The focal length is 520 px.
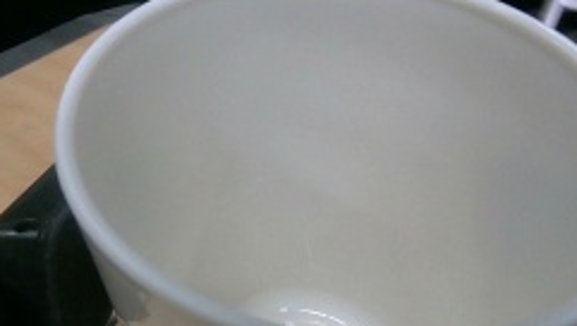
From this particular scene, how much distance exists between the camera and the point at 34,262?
6.5cm

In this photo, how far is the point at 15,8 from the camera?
0.982 metres

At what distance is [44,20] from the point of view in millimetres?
1052

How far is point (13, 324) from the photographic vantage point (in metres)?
0.068

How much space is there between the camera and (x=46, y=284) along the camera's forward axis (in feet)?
0.216
